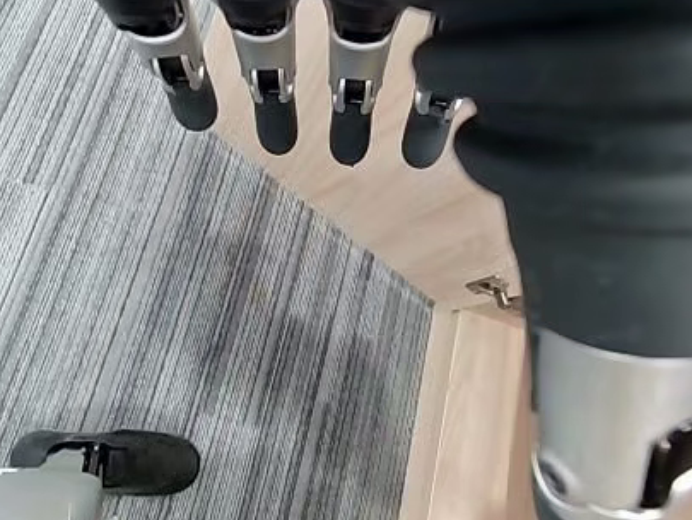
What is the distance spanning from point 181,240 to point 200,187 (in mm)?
71

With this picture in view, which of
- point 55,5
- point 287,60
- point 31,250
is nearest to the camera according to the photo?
point 287,60

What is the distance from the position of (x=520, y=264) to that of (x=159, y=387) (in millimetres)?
564

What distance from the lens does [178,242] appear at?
0.615m

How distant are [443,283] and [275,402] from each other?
250 millimetres

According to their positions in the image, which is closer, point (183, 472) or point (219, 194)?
point (183, 472)

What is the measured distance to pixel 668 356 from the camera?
67mm

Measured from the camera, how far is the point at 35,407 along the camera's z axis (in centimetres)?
51.5

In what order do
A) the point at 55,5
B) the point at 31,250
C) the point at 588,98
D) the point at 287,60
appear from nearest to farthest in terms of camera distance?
the point at 588,98 < the point at 287,60 < the point at 31,250 < the point at 55,5

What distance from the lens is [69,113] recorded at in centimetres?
59.4

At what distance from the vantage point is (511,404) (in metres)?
0.692

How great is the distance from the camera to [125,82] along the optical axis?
0.629 metres

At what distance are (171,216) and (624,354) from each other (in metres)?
0.603

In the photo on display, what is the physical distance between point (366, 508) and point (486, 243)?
0.359 metres

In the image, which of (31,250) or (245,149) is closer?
(31,250)

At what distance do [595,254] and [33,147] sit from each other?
0.638 m

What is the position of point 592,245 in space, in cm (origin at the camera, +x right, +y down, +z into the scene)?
(2.8, -0.2, 6.4)

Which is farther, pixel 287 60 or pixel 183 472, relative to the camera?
pixel 183 472

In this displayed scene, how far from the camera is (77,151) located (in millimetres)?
588

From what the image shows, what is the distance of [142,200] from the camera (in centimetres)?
60.8

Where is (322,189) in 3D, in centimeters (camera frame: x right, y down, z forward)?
(-2.8, -8.1, 61.3)

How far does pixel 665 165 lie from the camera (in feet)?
0.182

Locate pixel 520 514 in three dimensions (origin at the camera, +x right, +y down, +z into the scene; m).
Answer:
(0.214, 0.314, 0.660)
